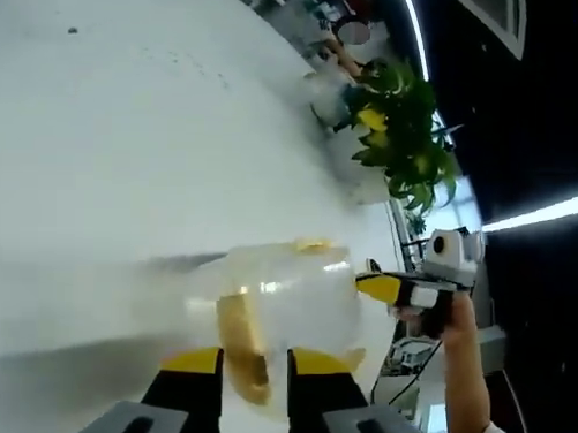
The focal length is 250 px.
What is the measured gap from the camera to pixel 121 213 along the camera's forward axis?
13.4cm

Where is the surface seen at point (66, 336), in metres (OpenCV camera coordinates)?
(-0.116, 0.062, 0.076)

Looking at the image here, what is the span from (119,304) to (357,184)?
20.84 inches

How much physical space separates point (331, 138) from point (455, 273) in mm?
452

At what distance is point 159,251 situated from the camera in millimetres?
152

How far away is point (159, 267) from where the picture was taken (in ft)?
0.485

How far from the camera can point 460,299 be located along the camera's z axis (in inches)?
9.78

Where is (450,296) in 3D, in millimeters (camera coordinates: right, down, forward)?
(211, 95, 249)

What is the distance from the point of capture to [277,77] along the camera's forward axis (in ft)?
1.626

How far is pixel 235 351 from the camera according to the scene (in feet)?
0.359

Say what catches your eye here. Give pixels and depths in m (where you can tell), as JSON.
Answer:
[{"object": "yellow latch", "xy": [241, 336], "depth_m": 0.110}, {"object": "clear food container", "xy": [283, 296]}, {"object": "green plant", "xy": [404, 141], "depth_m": 0.452}, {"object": "white table", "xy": [98, 123], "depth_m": 0.130}, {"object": "white tabletop", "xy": [98, 146], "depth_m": 0.128}]

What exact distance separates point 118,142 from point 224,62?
0.838 ft

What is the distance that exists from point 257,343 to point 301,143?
41.2 cm

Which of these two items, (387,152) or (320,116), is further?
(320,116)

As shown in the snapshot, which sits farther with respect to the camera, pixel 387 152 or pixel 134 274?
pixel 387 152

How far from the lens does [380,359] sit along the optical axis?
539 mm

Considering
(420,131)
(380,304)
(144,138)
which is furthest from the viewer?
(380,304)

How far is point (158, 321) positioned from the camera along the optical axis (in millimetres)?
132
